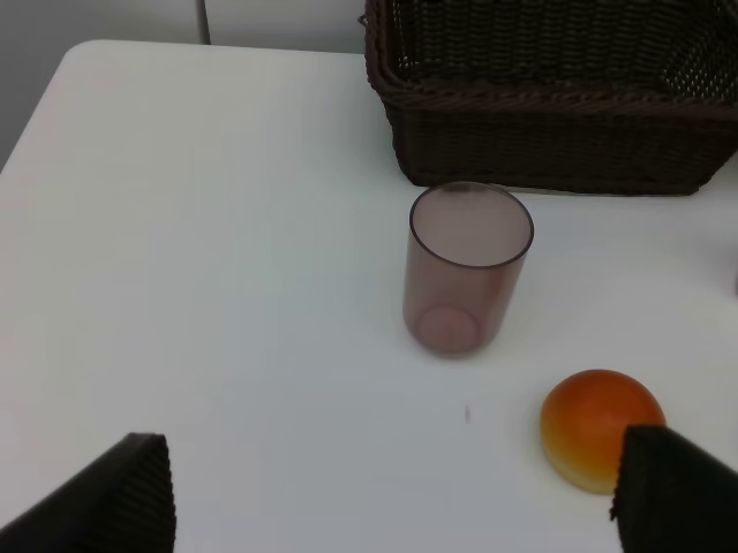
**From the viewpoint of someone facing the lens, which side is the red-orange fruit seen at 600,427 on when compared to the purple cup, left or right?
[A] right [B] left**
B

**Which side edge of the image is the red-orange fruit seen at 600,427 not nearer to than the purple cup, left or right?
[A] right [B] left**
B

